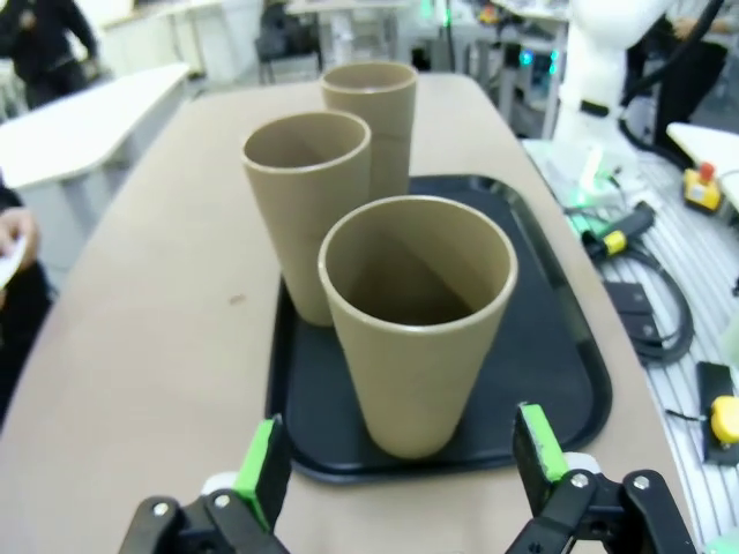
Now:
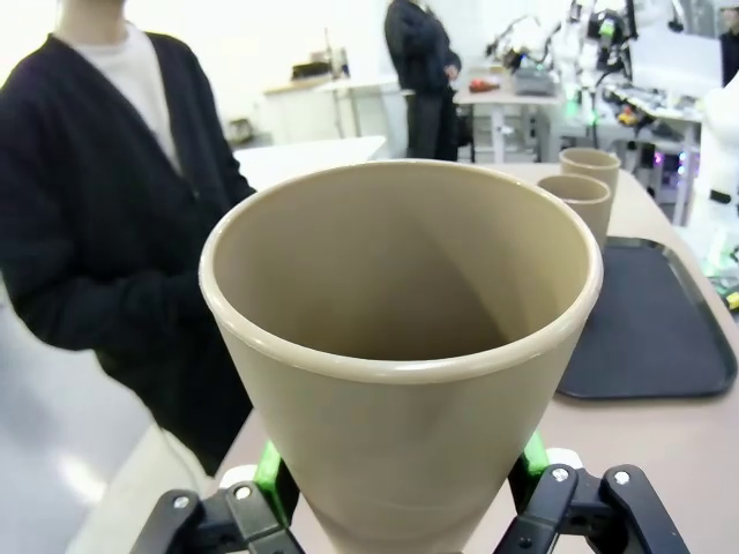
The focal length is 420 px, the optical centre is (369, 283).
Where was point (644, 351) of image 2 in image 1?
hidden
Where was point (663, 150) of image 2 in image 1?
[532, 50]
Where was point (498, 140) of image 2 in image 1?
[338, 48]
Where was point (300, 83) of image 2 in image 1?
[140, 12]
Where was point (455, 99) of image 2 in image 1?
[289, 11]
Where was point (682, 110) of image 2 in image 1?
[554, 9]
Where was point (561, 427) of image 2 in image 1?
[310, 524]
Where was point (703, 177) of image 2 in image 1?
[571, 84]
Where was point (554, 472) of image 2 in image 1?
on the gripper
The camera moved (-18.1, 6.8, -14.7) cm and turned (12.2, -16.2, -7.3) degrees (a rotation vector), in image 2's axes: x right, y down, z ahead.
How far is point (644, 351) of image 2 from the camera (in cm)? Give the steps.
In image 1: hidden, so can't triangulate
Depth by eye: about 40.9 cm
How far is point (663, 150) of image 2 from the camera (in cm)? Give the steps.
In image 1: (532, 50)
Lens distortion: too large to triangulate
Depth by eye: about 234.5 cm
